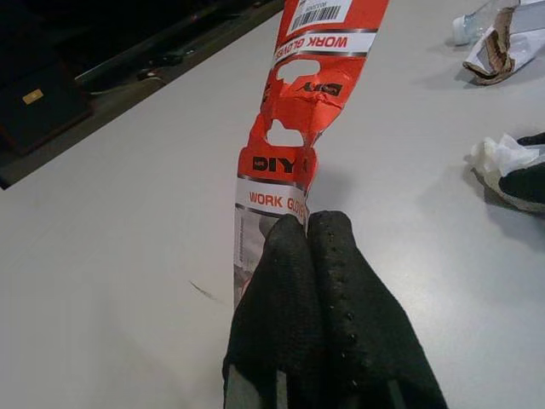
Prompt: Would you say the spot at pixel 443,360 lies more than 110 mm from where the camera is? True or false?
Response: True

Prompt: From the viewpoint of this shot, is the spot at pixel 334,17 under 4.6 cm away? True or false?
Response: False

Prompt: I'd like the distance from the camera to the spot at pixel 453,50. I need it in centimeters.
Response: Estimated at 38.8 cm.

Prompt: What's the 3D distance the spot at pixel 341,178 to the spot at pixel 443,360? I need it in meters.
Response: approx 0.151 m

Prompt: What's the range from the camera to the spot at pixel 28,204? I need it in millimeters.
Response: It's about 403 mm away.

